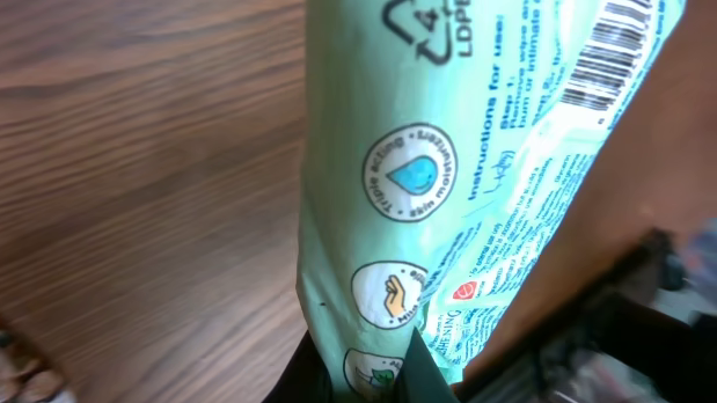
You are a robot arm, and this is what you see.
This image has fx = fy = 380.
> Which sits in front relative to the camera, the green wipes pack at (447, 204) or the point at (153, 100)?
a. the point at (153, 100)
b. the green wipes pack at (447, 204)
b
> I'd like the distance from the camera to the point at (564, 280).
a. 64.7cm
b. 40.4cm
b
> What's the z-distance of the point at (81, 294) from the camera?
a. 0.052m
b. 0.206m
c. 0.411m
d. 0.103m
b
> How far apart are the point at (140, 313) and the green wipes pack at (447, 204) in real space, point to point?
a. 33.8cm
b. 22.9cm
b
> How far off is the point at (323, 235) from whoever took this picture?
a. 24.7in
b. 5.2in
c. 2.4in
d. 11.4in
c
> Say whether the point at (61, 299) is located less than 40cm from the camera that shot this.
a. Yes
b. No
a
